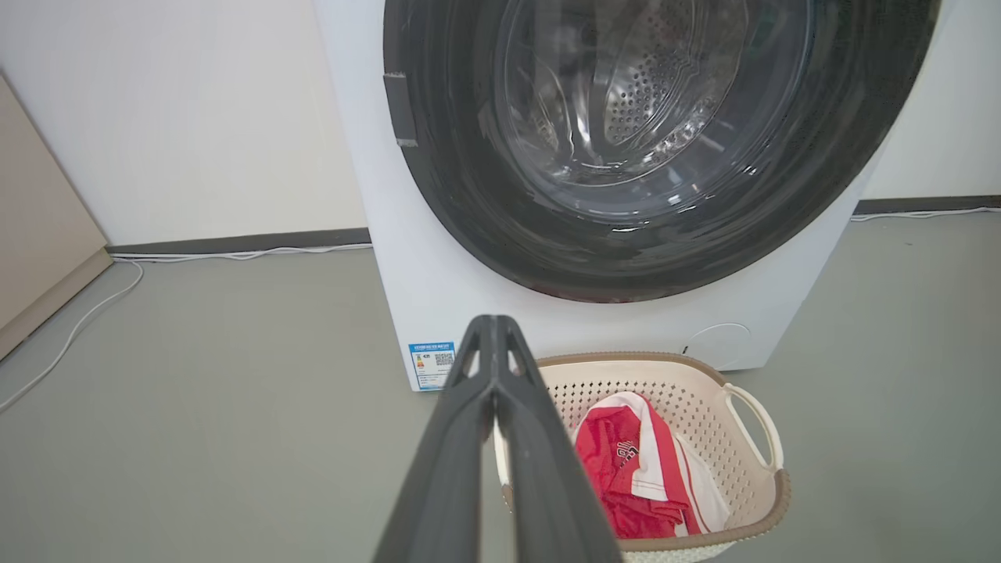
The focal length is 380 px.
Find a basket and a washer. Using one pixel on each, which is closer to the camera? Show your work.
Basket: at (686, 389), depth ≈ 52.4 cm
Washer: at (616, 147), depth ≈ 46.5 cm
Comparison: 46.5 < 52.4
Answer: washer
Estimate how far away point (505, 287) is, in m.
0.51
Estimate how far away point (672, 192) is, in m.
0.46
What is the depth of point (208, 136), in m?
0.93
